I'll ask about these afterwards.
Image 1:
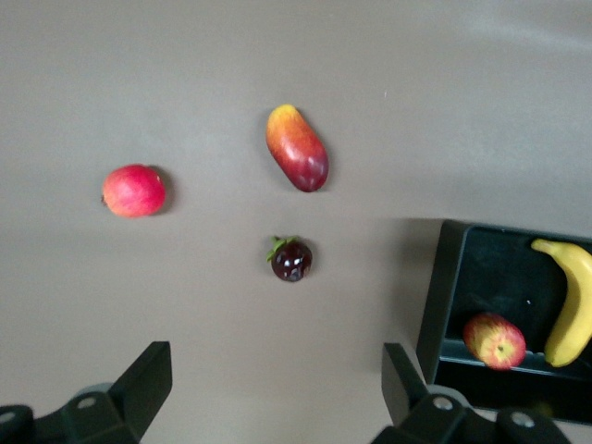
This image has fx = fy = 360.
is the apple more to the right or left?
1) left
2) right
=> 2
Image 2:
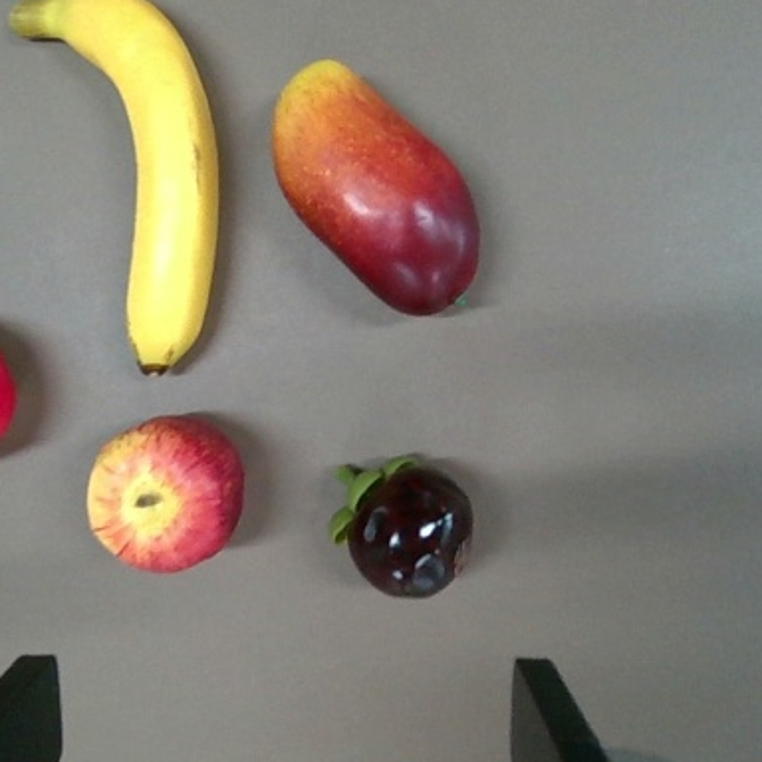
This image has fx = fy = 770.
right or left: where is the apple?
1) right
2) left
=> 2
